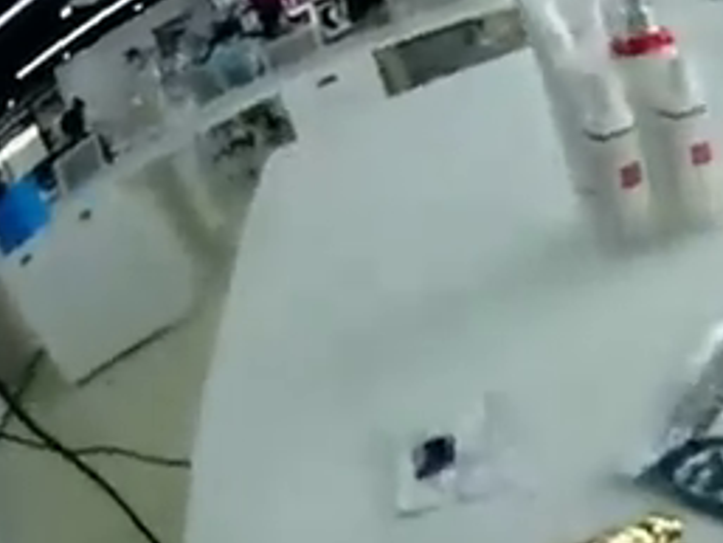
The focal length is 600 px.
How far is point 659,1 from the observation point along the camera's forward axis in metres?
2.33

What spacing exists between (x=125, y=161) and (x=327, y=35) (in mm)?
1645

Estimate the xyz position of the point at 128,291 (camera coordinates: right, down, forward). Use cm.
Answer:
(-110.2, 5.5, 262.0)

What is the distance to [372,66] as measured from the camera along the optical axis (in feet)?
7.57

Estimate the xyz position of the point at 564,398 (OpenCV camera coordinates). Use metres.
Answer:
(0.097, 0.062, 0.273)

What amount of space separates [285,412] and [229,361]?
0.11 m

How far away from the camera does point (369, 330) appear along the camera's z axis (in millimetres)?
409

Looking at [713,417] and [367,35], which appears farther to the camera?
[367,35]

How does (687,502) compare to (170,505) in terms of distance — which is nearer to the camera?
(687,502)

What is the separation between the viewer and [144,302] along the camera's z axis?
104.74 inches

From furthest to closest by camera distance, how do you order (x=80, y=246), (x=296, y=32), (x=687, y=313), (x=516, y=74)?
(x=296, y=32) → (x=80, y=246) → (x=516, y=74) → (x=687, y=313)

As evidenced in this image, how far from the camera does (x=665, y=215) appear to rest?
1.125 ft

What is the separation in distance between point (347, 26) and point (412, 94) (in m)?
3.15

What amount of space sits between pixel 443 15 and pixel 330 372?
8.579 feet

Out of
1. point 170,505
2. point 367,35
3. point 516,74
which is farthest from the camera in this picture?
point 367,35

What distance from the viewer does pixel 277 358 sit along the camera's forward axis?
43.7 centimetres

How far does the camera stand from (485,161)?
0.59m

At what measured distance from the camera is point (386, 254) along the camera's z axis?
19.65 inches

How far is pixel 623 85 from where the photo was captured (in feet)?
1.06

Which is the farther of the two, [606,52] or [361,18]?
[361,18]

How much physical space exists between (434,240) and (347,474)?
9.17 inches

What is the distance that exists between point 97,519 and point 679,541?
2060mm

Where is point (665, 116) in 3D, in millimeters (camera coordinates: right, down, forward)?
(174, -98, 315)
